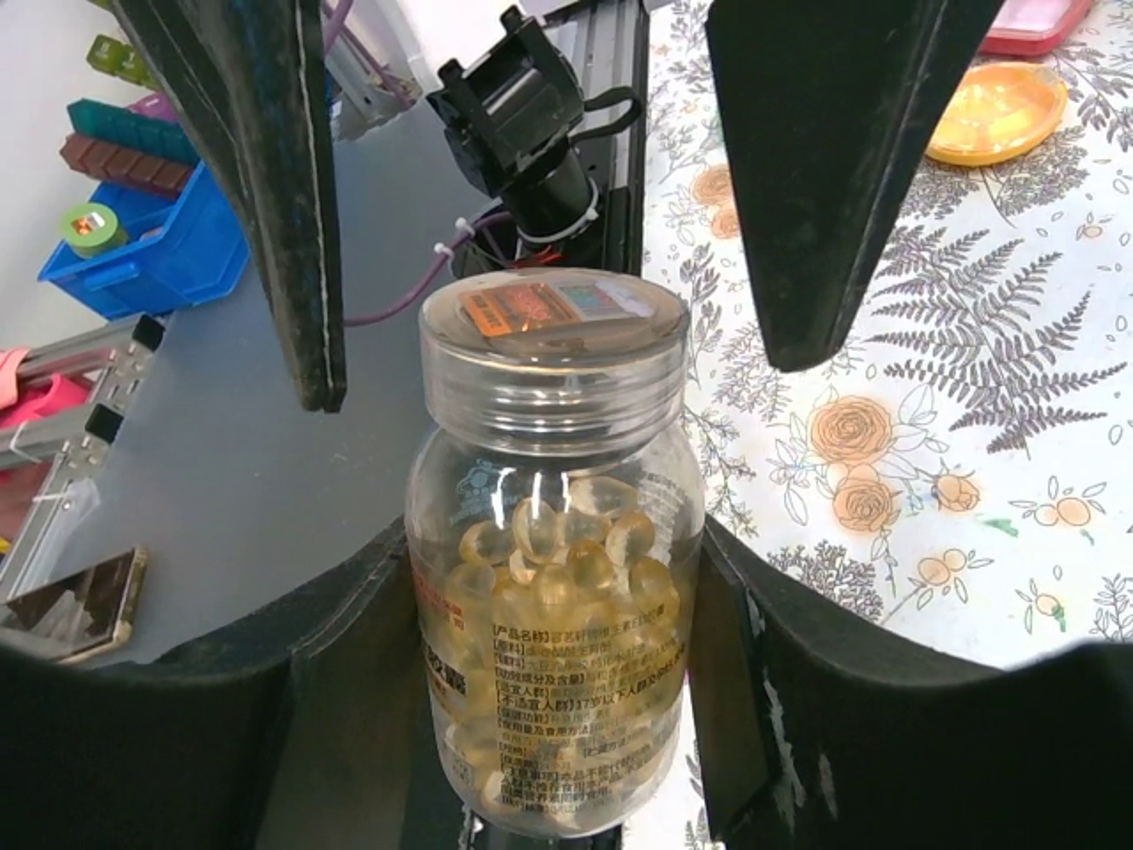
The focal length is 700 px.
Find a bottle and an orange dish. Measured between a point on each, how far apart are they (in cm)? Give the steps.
Bottle: at (556, 496), depth: about 9.8 cm
Orange dish: at (1009, 105), depth: about 39.3 cm
Offset across the image: about 32.1 cm
Depth offset = 39.3 - 9.8 = 29.5 cm
Straight-line distance = sqrt(offset across the image^2 + depth offset^2) = sqrt(32.1^2 + 29.5^2) = 43.6 cm
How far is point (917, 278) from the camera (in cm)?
37.4
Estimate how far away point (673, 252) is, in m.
0.461
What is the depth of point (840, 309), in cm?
11.0
